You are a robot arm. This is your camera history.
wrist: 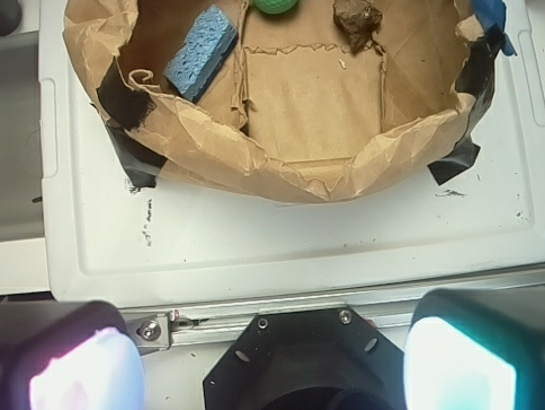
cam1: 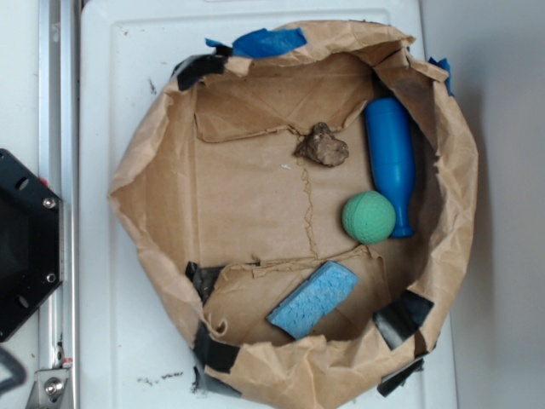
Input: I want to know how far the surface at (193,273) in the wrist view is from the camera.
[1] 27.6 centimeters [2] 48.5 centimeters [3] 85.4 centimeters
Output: 1
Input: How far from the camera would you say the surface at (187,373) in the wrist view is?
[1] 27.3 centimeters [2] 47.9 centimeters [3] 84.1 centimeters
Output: 1
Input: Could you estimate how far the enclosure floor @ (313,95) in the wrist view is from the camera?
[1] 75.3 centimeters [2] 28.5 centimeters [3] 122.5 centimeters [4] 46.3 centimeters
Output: 2
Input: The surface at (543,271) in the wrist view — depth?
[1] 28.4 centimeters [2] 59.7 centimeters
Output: 1
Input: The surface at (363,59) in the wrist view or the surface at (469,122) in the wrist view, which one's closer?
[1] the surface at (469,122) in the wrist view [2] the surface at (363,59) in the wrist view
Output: 1
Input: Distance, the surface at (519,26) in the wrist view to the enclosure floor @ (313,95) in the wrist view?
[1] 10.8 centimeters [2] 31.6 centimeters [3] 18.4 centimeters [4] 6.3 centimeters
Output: 3
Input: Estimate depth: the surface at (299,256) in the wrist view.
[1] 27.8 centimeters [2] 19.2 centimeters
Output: 1
